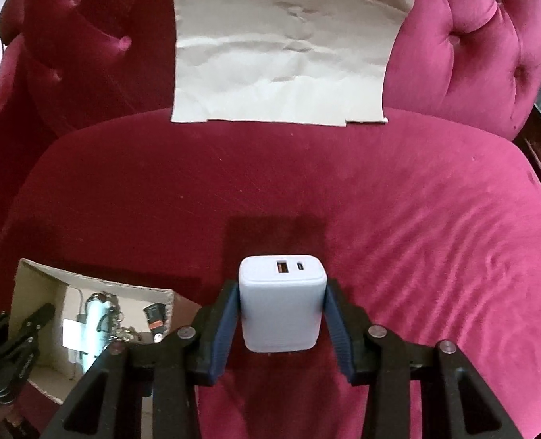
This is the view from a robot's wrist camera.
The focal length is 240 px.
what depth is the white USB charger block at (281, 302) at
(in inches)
roughly 4 in
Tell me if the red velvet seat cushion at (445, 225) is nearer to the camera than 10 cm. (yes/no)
no
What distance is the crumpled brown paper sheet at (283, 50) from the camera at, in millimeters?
roughly 272 mm
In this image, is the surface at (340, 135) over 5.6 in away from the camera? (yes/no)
yes
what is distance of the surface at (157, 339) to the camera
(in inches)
roughly 7 in
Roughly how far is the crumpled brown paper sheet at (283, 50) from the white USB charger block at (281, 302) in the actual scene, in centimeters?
roughly 31 cm
